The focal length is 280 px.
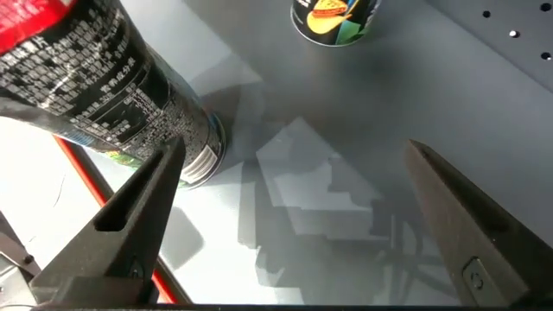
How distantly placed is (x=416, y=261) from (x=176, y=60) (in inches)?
9.66

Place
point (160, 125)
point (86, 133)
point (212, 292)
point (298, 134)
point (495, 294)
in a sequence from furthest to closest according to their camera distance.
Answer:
1. point (298, 134)
2. point (212, 292)
3. point (160, 125)
4. point (86, 133)
5. point (495, 294)

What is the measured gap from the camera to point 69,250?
69 millimetres

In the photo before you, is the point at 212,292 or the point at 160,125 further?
the point at 212,292

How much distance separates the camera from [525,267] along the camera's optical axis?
2.57 inches

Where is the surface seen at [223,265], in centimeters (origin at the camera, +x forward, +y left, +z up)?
(19.6, 3.6, -7.8)

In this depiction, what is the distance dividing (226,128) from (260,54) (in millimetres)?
73

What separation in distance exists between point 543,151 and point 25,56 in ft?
1.004

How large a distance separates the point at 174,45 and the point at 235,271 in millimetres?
197

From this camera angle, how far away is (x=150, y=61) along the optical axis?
0.364 ft

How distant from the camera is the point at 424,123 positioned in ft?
0.729

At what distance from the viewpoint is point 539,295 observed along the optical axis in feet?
0.198

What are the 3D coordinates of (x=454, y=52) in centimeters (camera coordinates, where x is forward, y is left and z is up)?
(24.1, -15.6, 8.9)

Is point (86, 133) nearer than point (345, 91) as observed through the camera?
Yes

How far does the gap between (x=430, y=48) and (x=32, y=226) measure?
34.6 cm

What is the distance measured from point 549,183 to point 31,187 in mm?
388

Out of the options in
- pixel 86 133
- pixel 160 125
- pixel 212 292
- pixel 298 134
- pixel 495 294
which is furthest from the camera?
pixel 298 134

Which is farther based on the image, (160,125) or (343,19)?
(343,19)

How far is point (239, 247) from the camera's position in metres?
0.200

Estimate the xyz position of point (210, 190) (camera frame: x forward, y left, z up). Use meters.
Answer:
(0.213, 0.049, -0.027)

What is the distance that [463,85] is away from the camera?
0.231 meters

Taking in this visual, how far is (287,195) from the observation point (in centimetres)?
21.0

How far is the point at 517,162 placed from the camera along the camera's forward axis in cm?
21.1
